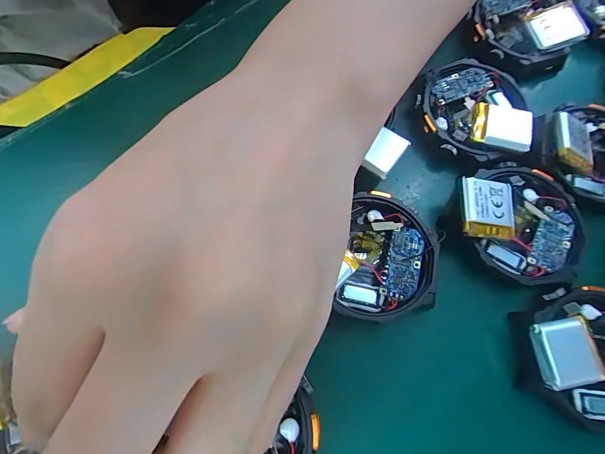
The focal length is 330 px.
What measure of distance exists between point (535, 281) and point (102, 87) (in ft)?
0.647

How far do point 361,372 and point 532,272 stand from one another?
9.6cm

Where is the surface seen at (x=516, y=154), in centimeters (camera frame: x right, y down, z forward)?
(8.9, -3.0, 13.8)

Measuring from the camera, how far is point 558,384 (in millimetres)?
109

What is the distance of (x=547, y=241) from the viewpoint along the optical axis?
0.133 meters

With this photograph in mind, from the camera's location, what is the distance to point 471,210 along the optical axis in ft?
0.414

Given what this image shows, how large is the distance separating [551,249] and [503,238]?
0.022 meters

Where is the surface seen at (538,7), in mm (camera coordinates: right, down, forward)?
(124, -115, 175)

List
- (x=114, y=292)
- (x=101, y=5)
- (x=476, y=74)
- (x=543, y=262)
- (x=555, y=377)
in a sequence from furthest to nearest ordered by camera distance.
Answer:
(x=101, y=5)
(x=476, y=74)
(x=543, y=262)
(x=555, y=377)
(x=114, y=292)

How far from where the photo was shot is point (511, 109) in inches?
5.92

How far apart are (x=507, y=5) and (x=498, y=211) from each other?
0.401ft

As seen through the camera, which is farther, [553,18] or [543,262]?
[553,18]

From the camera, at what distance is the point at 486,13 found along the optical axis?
0.552ft

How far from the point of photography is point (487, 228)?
0.414 ft

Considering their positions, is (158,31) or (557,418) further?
(158,31)

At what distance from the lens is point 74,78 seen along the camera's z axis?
15.1 cm

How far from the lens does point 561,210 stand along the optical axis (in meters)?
0.135

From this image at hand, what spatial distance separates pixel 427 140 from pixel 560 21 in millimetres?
88

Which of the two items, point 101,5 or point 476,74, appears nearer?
point 476,74

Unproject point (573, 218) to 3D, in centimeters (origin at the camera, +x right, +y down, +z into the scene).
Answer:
(11.0, -0.4, 13.6)

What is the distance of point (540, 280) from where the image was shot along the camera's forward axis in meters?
0.125

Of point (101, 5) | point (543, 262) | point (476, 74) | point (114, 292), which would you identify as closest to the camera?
point (114, 292)

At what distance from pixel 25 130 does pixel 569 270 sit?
22.8cm
